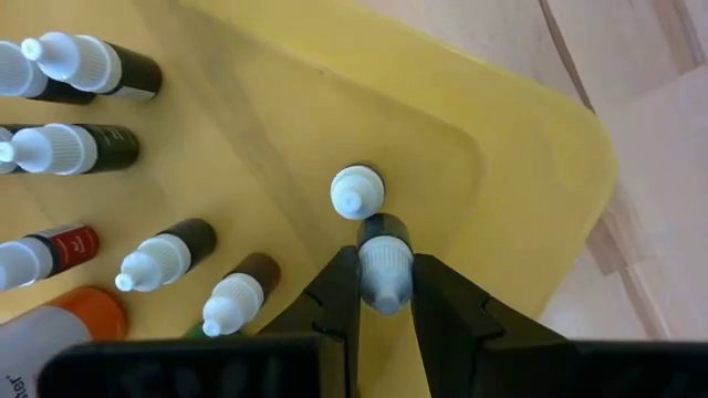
### Which object has the greater depth, pixel (403,362) or the white cap at (384,259)?
(a) the white cap at (384,259)
(b) pixel (403,362)
b

### How far does pixel (85,247) lie from the point of view of this shot?
(a) 7 centimeters
(b) 23 centimeters
(c) 10 centimeters
(d) 15 centimeters
d

### What is the range offset of pixel (68,330) behind pixel (199,353)?
(a) 11 centimeters
(b) 15 centimeters
a

### Depth estimate for pixel (658,264), please.
(a) 15 centimeters
(b) 9 centimeters
a

### What is the Euclidean distance between pixel (403,362) and the white cap at (384,259)?
(a) 25 centimeters
(b) 15 centimeters
(c) 9 centimeters
c

### From where this photo was taken, how far away is pixel (239,281)?
(a) 34 centimeters
(b) 13 centimeters
(c) 8 centimeters
(d) 21 centimeters
b

